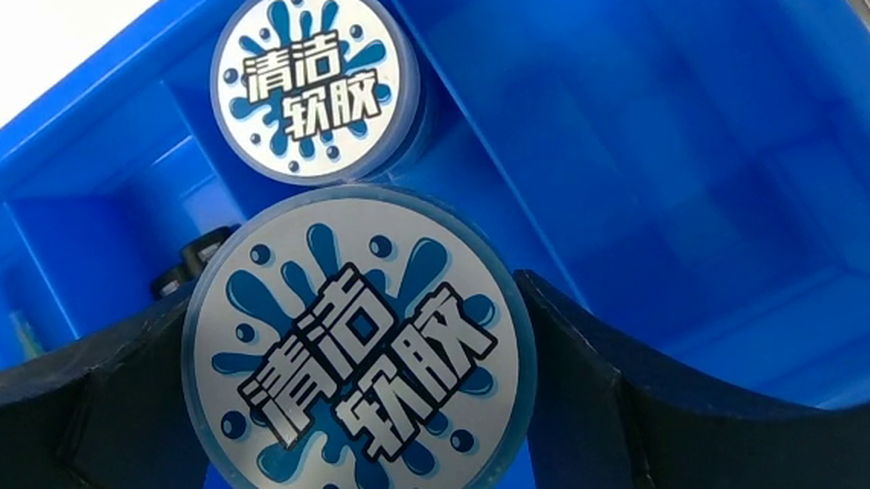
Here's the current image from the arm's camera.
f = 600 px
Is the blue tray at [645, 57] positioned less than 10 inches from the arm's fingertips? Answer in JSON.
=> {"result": true}
